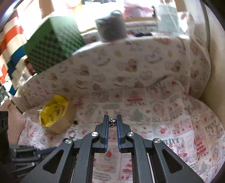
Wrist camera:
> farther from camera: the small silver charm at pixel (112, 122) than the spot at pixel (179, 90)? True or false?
false
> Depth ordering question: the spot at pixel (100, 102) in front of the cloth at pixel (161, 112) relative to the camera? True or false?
false
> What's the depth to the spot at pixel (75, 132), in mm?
about 187 millimetres
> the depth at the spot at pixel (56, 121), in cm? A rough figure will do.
about 17 centimetres
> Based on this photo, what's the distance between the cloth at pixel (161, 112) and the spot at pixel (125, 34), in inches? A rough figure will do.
about 8 inches
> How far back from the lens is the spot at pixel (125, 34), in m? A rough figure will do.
about 0.18 metres
